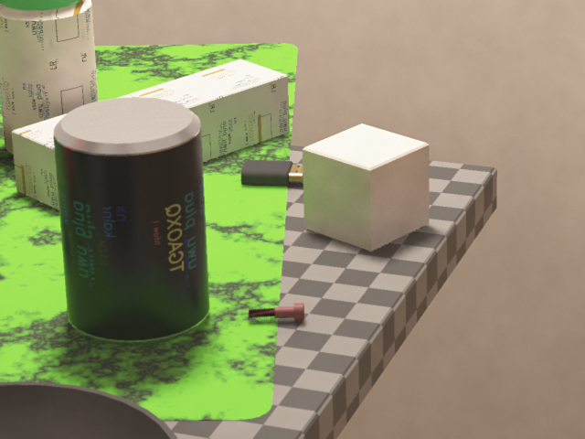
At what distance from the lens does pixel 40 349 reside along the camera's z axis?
1.03 meters

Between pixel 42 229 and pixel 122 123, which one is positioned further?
pixel 42 229

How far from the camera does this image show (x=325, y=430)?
0.98 m

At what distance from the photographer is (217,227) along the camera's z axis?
1.17 m

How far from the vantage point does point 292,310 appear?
3.444 ft

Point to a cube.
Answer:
(366, 187)

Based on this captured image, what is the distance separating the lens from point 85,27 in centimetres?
124.1

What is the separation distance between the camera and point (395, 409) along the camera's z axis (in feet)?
5.78

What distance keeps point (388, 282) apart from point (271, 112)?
0.746ft

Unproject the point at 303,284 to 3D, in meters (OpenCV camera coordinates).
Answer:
(0.006, 0.035, 1.094)

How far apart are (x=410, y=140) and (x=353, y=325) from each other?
0.475 feet

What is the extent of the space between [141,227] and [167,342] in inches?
2.67

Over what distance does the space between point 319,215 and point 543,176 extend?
51.5 centimetres

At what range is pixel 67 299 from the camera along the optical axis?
1.05 m

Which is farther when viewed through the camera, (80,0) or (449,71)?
(449,71)

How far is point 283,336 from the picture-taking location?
1039 mm

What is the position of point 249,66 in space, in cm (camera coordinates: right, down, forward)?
(-2.7, -9.8, 130.5)

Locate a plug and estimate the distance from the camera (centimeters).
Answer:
[271,173], 121.7 centimeters
